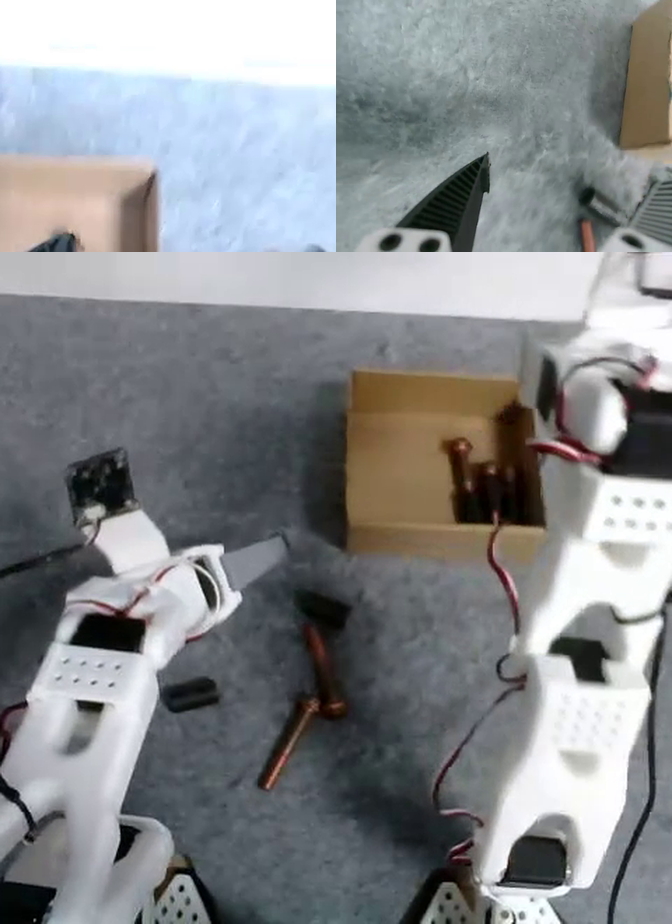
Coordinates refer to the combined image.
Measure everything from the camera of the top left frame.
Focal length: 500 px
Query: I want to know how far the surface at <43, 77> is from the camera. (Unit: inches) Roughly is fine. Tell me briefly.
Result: The camera is 17 inches from the surface at <43, 77>.
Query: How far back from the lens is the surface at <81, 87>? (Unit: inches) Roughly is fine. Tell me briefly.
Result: Around 17 inches.
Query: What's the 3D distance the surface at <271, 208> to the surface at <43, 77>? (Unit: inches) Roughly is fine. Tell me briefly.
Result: 9 inches
